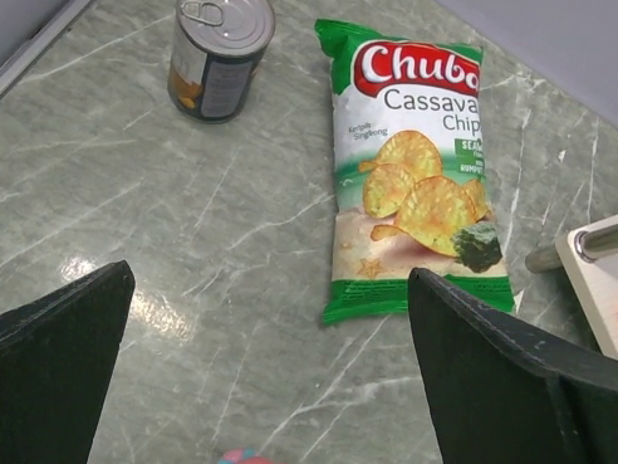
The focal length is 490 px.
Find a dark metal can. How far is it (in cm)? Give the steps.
Location: (226, 18)
Edge pixels: (173, 43), (263, 53)
Size in the image = sqrt((263 - 173)^2 + (53 - 43)^2) = 91 px
Real size ≈ 6.9 cm
Depth = focal length * real size / size in the image = 490 * 6.9 / 91 = 37.2 cm
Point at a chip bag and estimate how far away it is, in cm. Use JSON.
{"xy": [416, 210], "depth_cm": 40.0}
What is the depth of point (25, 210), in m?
0.386
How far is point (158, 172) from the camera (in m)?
0.427
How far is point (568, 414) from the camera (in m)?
0.064
